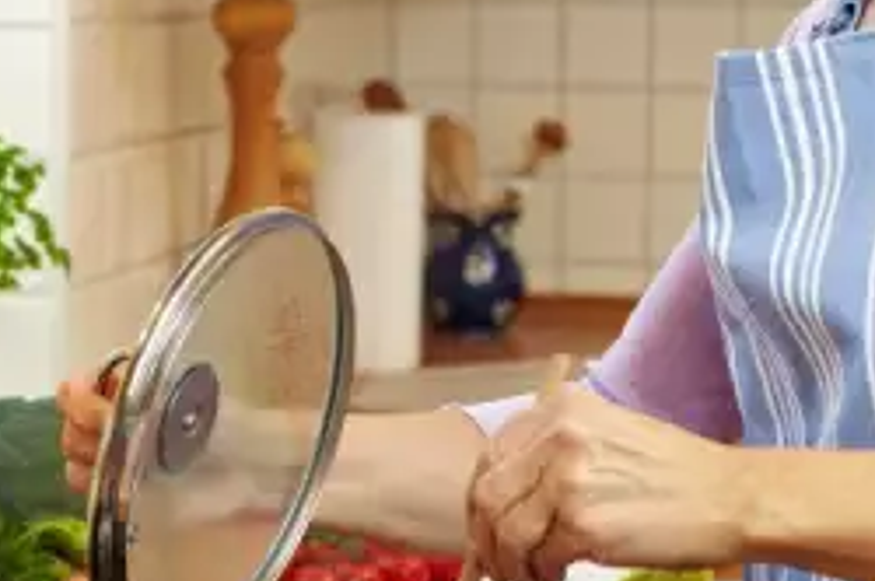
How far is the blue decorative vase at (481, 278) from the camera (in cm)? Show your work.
Edge pixels: (487, 209), (487, 336)
Real span: about 13.2 cm
Span in pixels = 336 - 209 = 127 px
Focal length: about 3180 px
Distance from the camera = focal length * real span / span in pixels = 3180 * 13.2 / 127 = 330.5 cm
